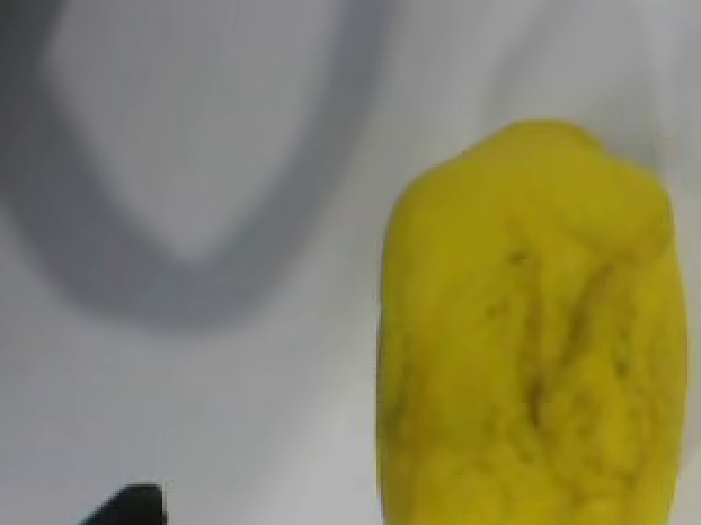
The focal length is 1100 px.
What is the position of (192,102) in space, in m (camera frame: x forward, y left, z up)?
(0.196, 0.027, 0.027)

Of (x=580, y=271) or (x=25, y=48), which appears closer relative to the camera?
(x=580, y=271)

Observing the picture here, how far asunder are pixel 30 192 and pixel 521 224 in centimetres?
10.6

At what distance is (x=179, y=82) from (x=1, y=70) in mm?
35

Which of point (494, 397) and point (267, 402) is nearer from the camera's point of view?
point (494, 397)

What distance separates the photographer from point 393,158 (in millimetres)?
184

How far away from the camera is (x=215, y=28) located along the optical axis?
0.194m

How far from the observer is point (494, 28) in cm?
17.6

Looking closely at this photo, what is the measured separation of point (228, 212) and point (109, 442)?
1.90 inches

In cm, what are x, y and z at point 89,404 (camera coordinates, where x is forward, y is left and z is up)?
(20.6, 4.7, -2.6)

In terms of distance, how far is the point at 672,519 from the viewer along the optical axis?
172 mm

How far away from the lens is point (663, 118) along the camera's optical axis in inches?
6.61

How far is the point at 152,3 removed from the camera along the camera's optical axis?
19.8 cm

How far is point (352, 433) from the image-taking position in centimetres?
19.0

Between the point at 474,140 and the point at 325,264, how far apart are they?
3.3 centimetres

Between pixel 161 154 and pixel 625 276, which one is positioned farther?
pixel 161 154

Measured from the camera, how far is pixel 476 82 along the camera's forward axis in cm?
17.8

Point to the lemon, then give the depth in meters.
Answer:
[530,379], 0.134 meters
